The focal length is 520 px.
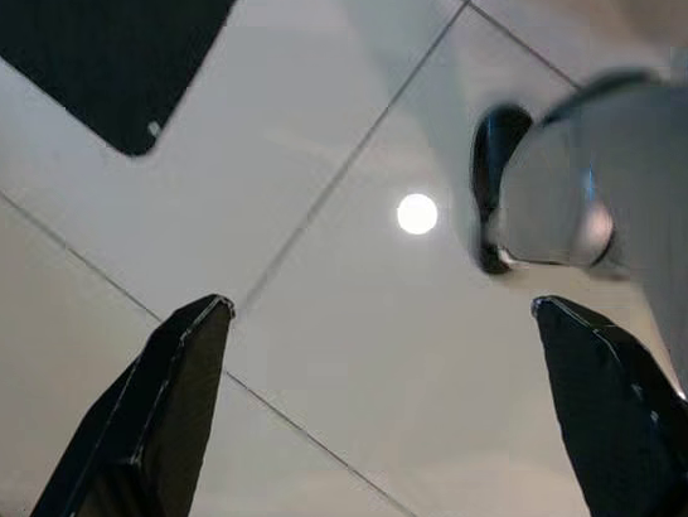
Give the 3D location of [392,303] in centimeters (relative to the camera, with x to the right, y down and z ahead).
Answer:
(6.1, 5.6, 64.9)

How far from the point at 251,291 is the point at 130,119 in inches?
10.68

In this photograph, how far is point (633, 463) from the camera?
7.6 cm

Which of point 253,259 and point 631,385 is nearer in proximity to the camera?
point 631,385

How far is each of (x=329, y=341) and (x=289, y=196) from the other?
0.652 feet

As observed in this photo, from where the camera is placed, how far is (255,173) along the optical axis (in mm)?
640

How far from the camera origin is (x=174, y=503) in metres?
0.079

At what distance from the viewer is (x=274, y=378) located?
2.332 feet

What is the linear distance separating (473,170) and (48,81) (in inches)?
21.97

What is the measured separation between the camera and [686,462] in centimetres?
6.6

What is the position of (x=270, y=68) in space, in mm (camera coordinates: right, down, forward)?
(-88, -227, 601)

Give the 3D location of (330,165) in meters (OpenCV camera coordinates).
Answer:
(-0.017, -0.114, 0.620)

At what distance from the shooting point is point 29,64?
0.661 meters

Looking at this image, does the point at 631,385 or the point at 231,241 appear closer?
the point at 631,385

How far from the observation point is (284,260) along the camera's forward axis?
664 millimetres

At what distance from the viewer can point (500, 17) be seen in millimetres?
542

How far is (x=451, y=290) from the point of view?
0.629 m

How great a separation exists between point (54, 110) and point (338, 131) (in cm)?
38.4

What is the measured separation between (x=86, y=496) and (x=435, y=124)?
570mm

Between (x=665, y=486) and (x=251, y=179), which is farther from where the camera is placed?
(x=251, y=179)

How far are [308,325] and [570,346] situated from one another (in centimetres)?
59.5
